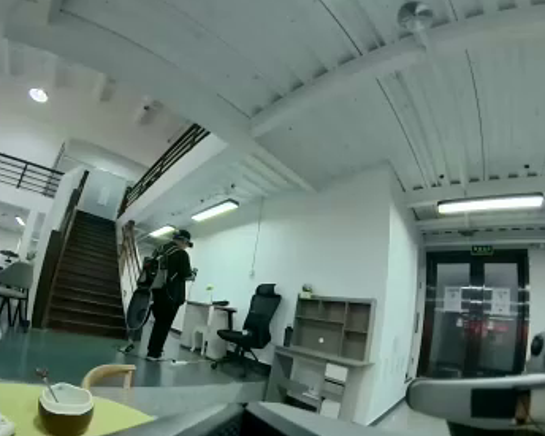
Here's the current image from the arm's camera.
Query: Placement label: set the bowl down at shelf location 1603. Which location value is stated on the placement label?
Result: 1603
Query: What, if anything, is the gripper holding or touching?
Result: Nothing that can be seen
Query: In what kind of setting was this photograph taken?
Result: It was taken in an indoor, office-like space with white walls, a green floor and a staircase leading to an upper level.
Query: Camera-to-cup at [65, 411] range? Spell it out.
Result: nineteen centimetres
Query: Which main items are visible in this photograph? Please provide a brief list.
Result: Staircase, person, office chair, desk with shelves, bowl, table, glass doors, ceiling lights
